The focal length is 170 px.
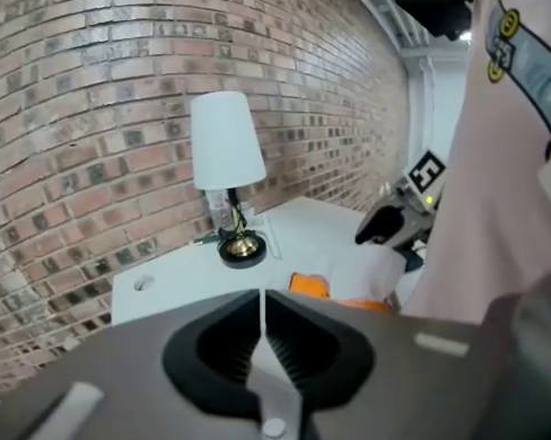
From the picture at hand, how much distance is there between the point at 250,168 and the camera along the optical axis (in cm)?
29.9

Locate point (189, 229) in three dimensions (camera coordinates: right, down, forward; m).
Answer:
(-0.266, 0.033, 0.483)

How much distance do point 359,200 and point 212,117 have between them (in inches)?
55.28

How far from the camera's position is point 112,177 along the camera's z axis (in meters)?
0.296

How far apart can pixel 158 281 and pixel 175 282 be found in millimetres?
50

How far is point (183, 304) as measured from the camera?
30.3cm

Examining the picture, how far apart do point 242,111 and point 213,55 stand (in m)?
0.319

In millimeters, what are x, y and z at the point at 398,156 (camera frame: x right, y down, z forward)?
(1809, -889, 2154)

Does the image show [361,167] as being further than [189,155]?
Yes

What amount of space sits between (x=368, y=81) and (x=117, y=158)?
5.476ft

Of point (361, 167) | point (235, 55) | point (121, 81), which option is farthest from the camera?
point (361, 167)

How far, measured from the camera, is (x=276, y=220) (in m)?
0.606

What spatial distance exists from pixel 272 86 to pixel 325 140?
418 mm

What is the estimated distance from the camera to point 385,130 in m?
1.519

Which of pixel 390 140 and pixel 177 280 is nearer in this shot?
pixel 177 280

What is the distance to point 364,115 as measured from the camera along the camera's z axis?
1089mm

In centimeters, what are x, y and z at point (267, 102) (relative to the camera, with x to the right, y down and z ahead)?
(-2.0, -42.2, 52.8)

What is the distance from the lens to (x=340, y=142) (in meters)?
0.939

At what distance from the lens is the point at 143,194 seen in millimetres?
365

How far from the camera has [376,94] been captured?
1195 millimetres

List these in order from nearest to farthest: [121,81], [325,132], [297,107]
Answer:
1. [121,81]
2. [297,107]
3. [325,132]

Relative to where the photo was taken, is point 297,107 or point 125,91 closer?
point 125,91

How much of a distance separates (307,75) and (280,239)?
72.9 centimetres
